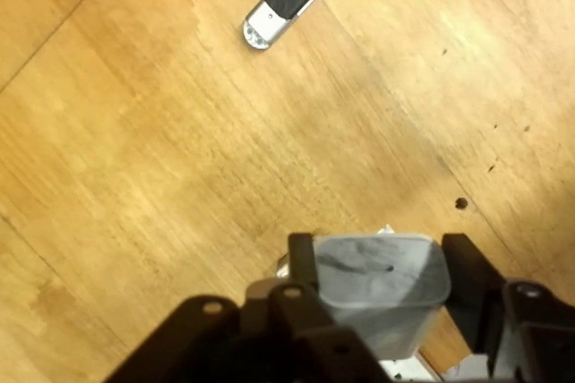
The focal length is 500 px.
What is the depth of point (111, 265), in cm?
42.3
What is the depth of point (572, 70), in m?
0.36
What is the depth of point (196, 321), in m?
0.11
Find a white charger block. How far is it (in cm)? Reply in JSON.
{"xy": [381, 271], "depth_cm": 15.9}
